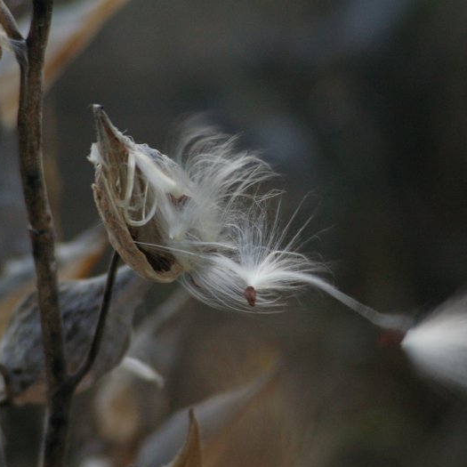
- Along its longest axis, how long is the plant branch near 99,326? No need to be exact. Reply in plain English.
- It measures roughly 6 centimeters.
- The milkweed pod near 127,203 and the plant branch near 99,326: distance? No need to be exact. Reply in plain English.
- About 6 centimeters.
